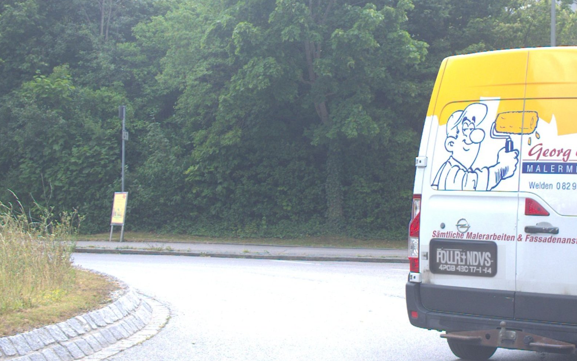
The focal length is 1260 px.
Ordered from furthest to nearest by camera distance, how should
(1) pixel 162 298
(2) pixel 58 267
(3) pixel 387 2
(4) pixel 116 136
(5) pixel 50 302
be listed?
(4) pixel 116 136 > (3) pixel 387 2 > (1) pixel 162 298 > (2) pixel 58 267 > (5) pixel 50 302

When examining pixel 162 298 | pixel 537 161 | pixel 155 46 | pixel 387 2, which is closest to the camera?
pixel 537 161

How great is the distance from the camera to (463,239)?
30.2 ft

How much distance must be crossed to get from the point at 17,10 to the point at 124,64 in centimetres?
588

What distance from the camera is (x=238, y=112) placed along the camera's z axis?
31.4m

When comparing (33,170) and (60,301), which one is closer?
(60,301)

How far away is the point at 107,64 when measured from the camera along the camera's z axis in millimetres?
34596

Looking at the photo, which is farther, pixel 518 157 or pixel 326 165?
pixel 326 165

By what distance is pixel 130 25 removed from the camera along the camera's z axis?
3600 cm

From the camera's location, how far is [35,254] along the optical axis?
13.3 metres

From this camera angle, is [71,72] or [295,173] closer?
[295,173]

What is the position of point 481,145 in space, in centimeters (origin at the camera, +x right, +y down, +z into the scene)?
(140, -26, 920)

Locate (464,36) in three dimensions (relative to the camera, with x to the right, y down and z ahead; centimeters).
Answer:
(485, -393, 3460)

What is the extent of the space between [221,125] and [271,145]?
261cm

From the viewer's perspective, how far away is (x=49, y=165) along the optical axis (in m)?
33.7

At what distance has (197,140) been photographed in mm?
33075

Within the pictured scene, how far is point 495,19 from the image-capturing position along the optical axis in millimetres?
33496

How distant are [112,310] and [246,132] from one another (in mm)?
20002

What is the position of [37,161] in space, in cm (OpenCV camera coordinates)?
(-671, -51, 3364)

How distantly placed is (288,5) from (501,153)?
19769 mm

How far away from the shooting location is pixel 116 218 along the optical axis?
33.1 meters

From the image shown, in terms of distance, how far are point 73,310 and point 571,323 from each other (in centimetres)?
440

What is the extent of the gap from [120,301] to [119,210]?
69.6 ft
